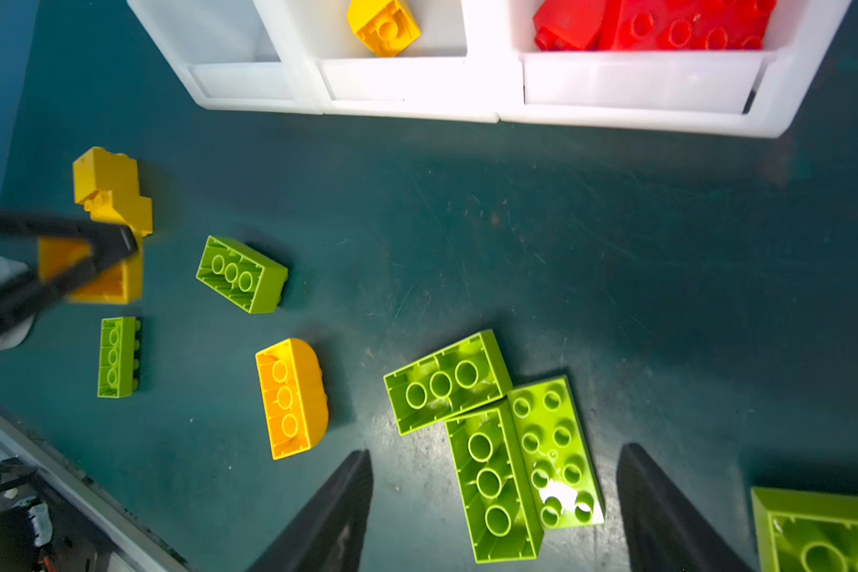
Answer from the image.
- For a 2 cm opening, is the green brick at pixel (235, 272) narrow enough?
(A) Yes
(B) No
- (B)
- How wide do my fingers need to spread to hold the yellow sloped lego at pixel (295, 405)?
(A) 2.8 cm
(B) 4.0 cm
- (B)
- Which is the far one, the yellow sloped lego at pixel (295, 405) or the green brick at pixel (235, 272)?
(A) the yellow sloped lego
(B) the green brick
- (B)
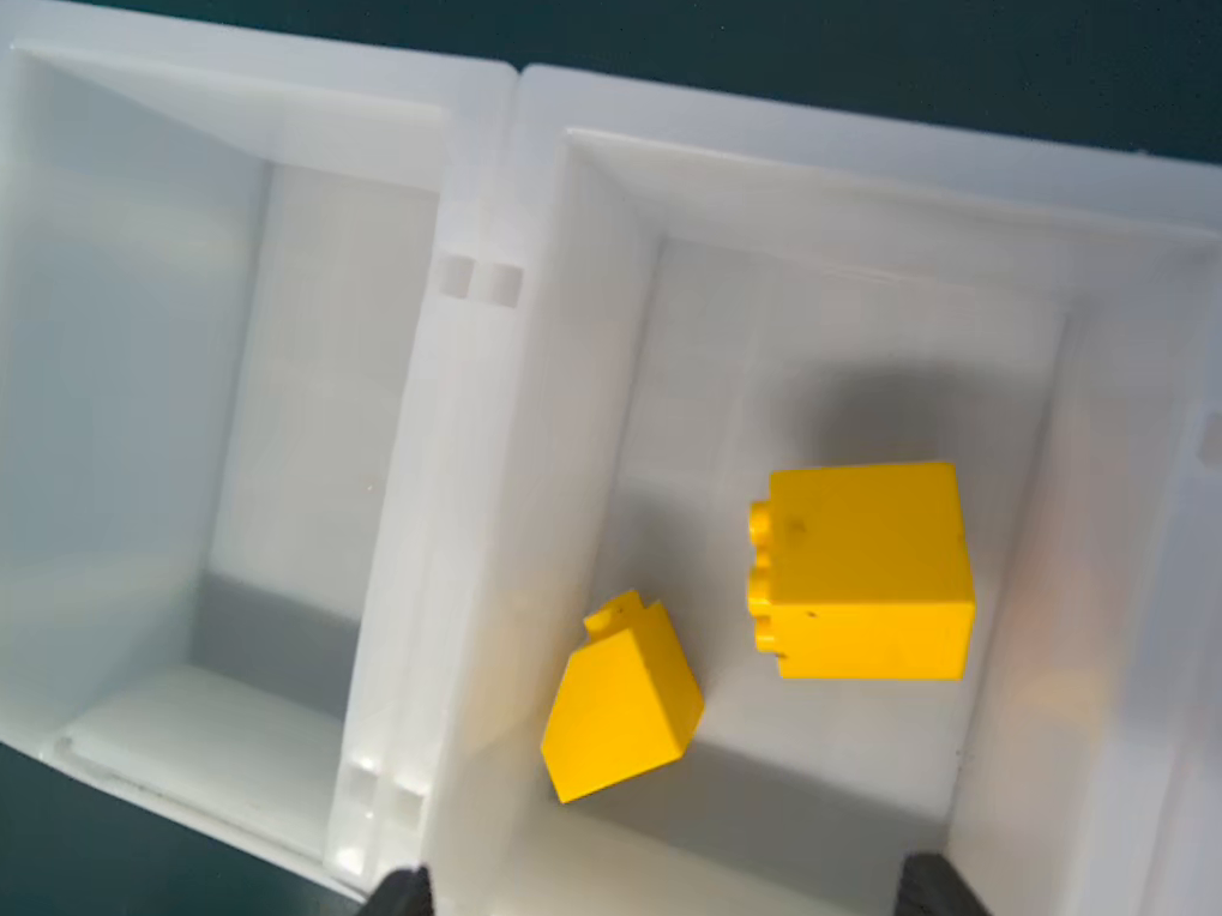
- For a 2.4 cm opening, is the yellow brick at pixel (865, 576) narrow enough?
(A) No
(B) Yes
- (A)
